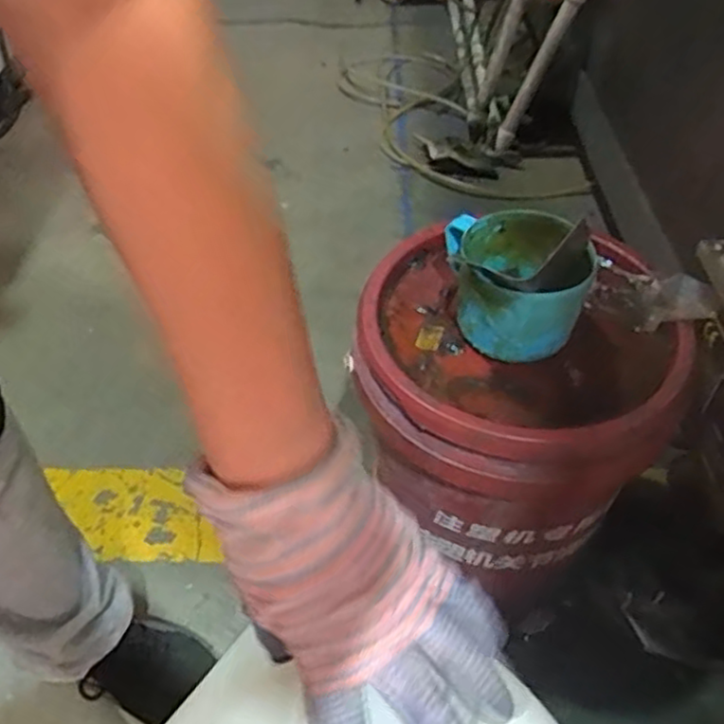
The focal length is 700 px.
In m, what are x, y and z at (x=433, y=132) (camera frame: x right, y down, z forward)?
(0.156, -0.502, 1.522)

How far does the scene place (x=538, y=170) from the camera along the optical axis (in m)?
1.402

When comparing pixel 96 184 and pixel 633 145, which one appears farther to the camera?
pixel 633 145

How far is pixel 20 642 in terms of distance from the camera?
0.646 metres

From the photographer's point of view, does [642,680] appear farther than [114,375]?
No

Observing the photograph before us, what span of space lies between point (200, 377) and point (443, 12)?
1.703 meters

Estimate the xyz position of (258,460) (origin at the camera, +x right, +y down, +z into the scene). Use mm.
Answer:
(-43, 40, 286)

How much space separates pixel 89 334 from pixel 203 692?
2.792 ft

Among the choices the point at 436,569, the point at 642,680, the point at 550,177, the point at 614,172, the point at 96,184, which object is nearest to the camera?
the point at 96,184

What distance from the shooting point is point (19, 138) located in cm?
148.1

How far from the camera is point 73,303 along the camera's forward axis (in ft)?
3.823

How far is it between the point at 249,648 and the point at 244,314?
19.3 cm

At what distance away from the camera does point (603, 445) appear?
21.57 inches

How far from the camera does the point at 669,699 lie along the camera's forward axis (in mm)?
771

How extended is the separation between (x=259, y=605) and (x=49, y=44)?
23.5cm

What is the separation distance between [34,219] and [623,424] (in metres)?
1.197

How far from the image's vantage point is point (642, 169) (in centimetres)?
130.3

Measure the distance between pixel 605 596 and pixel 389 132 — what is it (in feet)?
3.448

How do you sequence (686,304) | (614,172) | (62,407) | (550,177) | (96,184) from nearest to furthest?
(96,184) → (686,304) → (62,407) → (614,172) → (550,177)

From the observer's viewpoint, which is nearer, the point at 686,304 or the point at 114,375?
the point at 686,304

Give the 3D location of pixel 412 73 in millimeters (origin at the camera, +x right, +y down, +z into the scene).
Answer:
(121, -690, 1667)

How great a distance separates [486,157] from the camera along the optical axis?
1.442 meters

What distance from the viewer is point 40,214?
135.1cm
